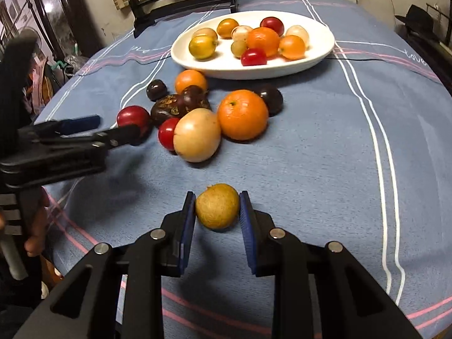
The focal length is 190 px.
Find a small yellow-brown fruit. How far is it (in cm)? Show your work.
Position in the image: (217, 209)
Endpoints: (216, 183), (218, 231)
Apparent span = sqrt((218 - 216)^2 + (231 - 183)^2) = 48 px
Physical span: about 2.9 cm
Depth = focal length * physical span / apparent span = 190 * 2.9 / 48 = 11.5 cm
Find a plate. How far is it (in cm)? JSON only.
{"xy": [315, 59], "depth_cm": 17.8}
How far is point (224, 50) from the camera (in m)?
0.28
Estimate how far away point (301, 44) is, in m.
0.21
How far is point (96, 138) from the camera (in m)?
0.12
